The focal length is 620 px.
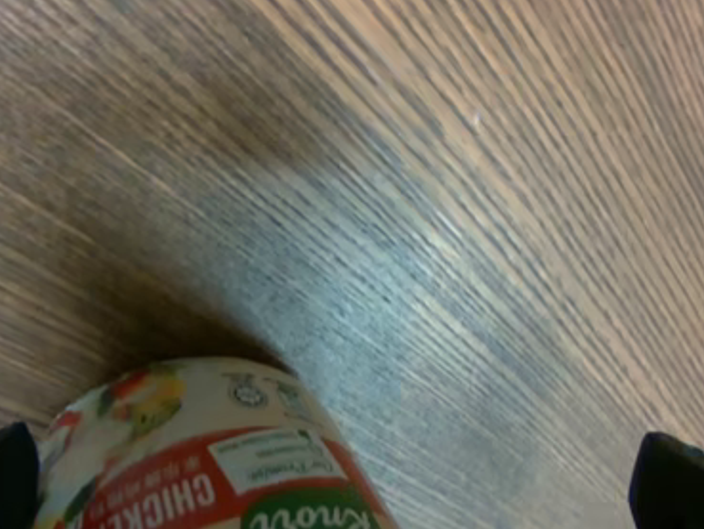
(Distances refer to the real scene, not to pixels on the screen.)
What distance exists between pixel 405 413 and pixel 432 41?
91 millimetres

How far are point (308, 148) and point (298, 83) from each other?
0.01 m

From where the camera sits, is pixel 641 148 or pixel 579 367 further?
pixel 579 367

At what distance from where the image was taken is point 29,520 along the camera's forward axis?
9.3 centimetres

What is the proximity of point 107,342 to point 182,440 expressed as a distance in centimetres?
3.0

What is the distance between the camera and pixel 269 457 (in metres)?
0.09

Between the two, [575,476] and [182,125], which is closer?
[182,125]

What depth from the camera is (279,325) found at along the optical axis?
128 millimetres

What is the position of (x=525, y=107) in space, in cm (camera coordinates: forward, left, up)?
(13.1, -3.7, 3.3)

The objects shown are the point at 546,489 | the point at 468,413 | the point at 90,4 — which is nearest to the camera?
the point at 90,4

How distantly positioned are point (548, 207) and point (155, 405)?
0.10 meters

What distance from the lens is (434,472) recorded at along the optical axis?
17.5 cm

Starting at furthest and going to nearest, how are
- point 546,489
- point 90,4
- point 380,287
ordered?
point 546,489 > point 380,287 > point 90,4

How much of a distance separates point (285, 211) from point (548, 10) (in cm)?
6.7

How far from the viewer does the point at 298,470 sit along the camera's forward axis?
91mm

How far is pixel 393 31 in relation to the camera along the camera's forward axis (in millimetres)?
110

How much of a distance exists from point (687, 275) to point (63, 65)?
177mm

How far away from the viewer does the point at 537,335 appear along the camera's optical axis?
0.550 feet

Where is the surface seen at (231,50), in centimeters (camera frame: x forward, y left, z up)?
(9.9, 2.0, 3.5)

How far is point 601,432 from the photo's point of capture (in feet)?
0.68

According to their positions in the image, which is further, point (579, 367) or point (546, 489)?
point (546, 489)

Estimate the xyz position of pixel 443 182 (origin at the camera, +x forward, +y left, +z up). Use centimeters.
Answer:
(13.1, -1.9, 1.7)

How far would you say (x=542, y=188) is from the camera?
0.14m
